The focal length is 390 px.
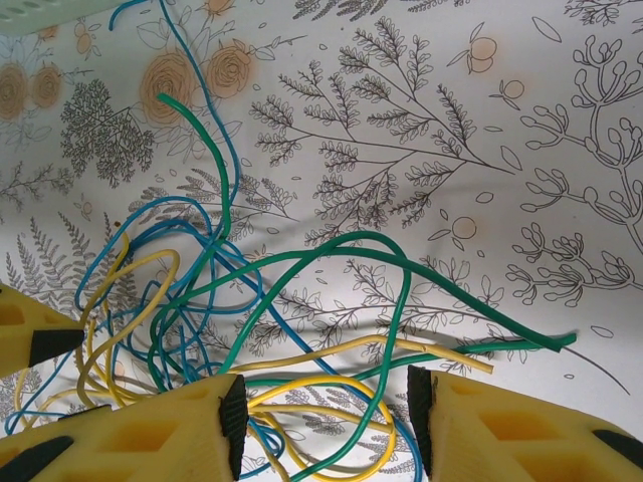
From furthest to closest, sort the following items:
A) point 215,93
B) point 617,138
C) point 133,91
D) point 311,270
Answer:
point 133,91, point 215,93, point 311,270, point 617,138

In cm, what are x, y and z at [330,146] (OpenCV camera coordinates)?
(0.3, -4.2, 17.6)

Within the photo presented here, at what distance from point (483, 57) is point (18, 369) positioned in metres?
0.232

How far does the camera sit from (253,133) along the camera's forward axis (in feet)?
0.630

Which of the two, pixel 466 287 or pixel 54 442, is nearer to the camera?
pixel 54 442

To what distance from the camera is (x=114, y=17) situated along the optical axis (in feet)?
0.749

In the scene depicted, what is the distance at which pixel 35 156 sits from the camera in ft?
0.856

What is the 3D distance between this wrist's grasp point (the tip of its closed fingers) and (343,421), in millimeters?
94

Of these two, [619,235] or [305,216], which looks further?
[305,216]

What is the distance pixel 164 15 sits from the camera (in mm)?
214

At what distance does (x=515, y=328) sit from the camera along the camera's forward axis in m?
0.146

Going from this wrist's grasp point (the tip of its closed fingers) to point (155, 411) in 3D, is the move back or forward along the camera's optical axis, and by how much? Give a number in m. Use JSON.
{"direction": "back", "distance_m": 0.021}

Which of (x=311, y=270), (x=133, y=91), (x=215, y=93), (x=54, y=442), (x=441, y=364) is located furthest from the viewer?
(x=133, y=91)

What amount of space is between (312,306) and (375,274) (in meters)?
0.033

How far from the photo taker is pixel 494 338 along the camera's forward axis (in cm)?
15.0

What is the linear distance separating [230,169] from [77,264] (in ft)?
0.422

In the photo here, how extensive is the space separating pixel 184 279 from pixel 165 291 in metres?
0.011

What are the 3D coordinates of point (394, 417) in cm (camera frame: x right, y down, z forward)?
(3.0, 7.5, 16.5)

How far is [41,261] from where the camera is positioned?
0.260 metres

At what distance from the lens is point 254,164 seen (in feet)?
0.629

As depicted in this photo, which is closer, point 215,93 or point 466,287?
point 466,287

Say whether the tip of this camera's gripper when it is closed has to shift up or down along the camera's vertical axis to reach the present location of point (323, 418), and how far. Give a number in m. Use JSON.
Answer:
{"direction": "down", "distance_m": 0.046}

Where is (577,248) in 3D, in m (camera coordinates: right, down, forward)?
(0.090, 0.003, 0.139)

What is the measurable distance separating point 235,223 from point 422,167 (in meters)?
0.094

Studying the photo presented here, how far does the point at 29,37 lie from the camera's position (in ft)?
0.860

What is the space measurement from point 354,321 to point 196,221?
0.099m

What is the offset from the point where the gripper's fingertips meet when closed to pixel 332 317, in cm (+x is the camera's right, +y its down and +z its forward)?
(0.2, -0.1, 8.3)
